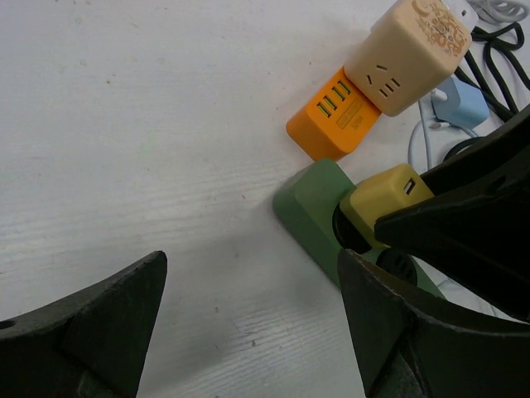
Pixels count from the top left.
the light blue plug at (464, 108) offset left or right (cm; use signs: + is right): 19.6
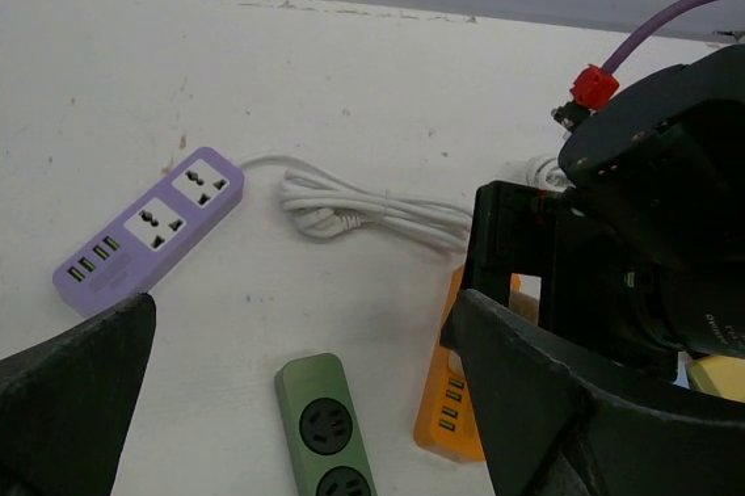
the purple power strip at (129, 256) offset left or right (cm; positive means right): -13.7
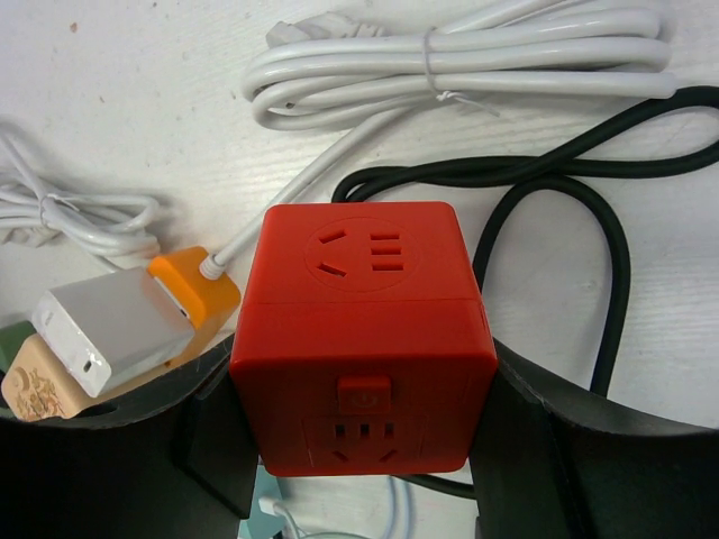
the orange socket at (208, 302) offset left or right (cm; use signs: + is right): -9.1
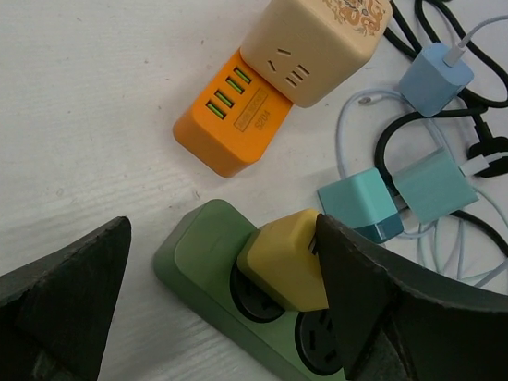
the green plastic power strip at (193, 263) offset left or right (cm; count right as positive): -1.5
